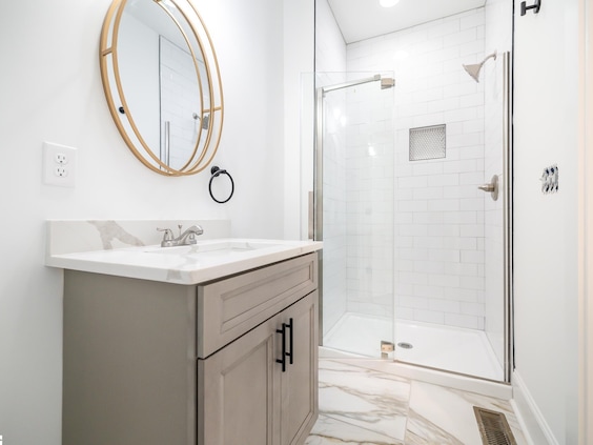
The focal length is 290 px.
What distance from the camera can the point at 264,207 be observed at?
1.92 metres

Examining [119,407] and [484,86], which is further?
[484,86]

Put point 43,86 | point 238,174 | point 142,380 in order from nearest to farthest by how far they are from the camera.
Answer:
1. point 142,380
2. point 43,86
3. point 238,174

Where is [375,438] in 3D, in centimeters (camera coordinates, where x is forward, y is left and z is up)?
(122, -35, -93)

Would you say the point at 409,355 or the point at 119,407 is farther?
the point at 409,355

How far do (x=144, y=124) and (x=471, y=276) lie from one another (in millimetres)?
2525

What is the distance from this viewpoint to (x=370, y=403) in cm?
146

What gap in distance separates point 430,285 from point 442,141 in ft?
4.18

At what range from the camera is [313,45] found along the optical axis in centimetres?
210

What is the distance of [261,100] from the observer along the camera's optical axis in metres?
1.89

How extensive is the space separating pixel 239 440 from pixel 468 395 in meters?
1.38

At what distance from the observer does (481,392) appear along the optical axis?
1.52 meters

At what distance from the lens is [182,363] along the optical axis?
25.6 inches

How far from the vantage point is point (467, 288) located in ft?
7.69

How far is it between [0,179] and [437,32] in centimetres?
301

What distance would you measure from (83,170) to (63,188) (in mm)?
84

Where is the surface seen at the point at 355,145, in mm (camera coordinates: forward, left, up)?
(2160, -461, 587)

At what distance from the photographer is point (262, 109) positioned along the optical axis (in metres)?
1.90

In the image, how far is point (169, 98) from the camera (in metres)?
1.23

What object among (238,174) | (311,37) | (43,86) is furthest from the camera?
(311,37)

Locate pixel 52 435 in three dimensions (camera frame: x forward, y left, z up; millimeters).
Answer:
(870, 713, -622)

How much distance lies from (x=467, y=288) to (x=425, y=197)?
33.5 inches

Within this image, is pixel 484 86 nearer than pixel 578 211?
No
